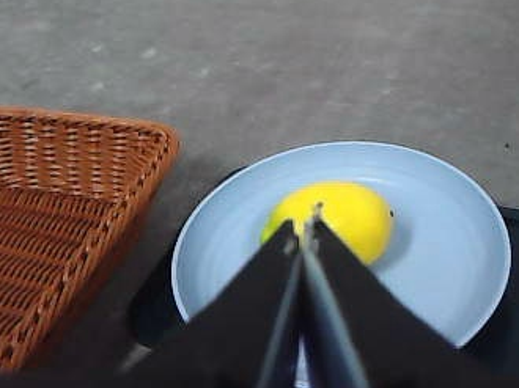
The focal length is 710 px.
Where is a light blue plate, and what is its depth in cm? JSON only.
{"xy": [444, 264], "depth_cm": 41.9}
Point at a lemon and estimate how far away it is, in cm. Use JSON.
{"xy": [354, 209], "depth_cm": 39.9}
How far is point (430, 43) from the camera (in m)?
0.664
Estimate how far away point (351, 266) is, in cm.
10.8
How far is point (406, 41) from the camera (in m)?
0.672
